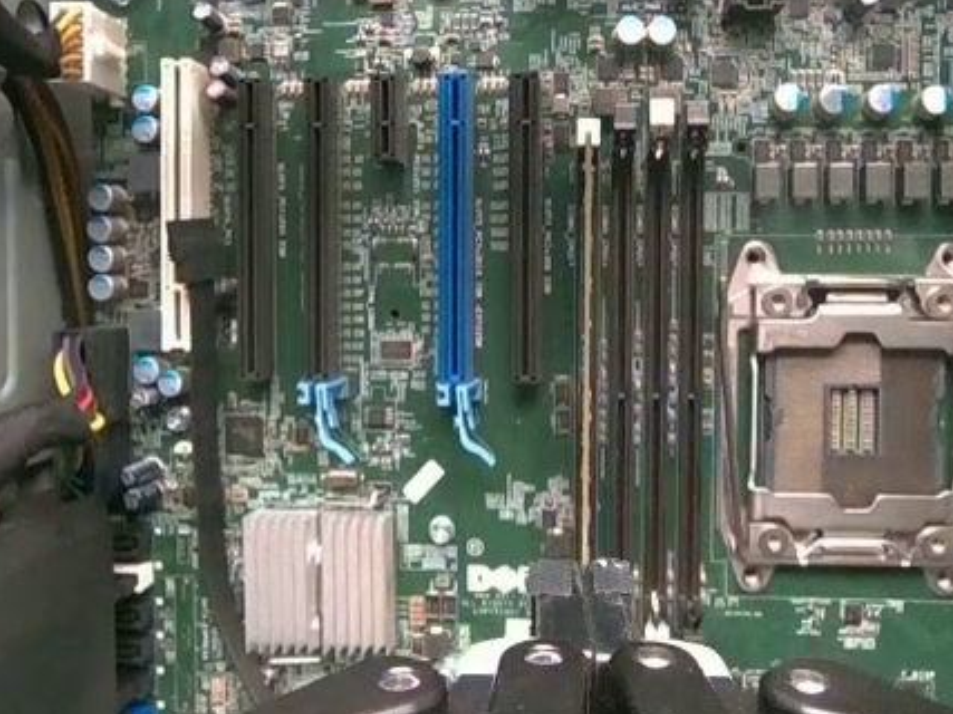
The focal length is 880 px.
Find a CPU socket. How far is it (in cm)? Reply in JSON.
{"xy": [853, 375], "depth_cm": 25.7}
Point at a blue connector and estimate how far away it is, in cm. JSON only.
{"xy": [458, 387], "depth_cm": 25.5}
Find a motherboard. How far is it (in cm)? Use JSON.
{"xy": [610, 222], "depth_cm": 26.2}
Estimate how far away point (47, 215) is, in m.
0.265
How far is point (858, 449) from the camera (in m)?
0.260
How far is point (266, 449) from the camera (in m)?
0.274
